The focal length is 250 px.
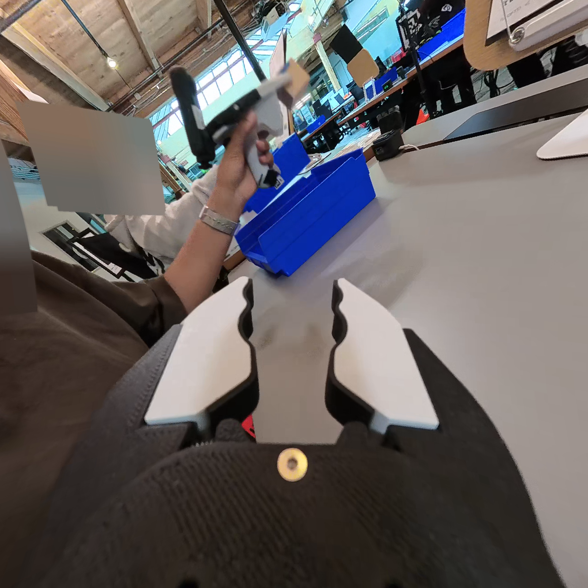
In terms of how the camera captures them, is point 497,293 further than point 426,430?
Yes

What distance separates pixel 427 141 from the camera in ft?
1.97

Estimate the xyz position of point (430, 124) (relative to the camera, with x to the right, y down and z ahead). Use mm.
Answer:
(385, -478, 694)

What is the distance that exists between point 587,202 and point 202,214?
46.0cm

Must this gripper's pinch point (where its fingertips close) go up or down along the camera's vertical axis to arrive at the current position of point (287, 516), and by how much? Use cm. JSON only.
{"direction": "down", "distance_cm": 4.6}

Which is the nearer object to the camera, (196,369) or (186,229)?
(196,369)

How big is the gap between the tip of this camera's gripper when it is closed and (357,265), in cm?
25.5

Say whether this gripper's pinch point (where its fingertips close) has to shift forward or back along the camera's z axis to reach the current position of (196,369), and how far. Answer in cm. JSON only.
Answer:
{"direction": "back", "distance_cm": 7.1}

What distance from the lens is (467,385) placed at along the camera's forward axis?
178mm

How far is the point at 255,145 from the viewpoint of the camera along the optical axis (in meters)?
0.39

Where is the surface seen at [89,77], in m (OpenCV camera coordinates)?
(-3.404, -3.592, 4.102)

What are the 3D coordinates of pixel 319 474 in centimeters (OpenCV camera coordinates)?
(0.5, 3.6, 4.9)

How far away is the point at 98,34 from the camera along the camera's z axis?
352.9 cm

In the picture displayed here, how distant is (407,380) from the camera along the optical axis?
7.3 cm

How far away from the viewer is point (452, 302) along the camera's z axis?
0.770 feet

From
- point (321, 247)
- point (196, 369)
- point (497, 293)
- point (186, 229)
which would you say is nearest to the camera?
point (196, 369)

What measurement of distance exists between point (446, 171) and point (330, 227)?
0.22m

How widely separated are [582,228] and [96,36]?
19.100 ft

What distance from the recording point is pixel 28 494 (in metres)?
0.16

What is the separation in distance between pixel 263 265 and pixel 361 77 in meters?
2.76

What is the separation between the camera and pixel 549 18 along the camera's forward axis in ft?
0.70

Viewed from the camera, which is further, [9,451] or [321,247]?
[321,247]

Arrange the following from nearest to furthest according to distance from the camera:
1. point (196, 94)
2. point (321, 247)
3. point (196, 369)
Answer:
point (196, 369) < point (196, 94) < point (321, 247)

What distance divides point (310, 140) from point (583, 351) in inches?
194.39

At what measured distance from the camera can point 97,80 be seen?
424.3 centimetres

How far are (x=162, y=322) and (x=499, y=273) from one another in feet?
1.61

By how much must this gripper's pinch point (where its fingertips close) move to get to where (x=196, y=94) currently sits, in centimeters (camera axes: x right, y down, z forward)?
(-14.7, -29.4, 22.7)
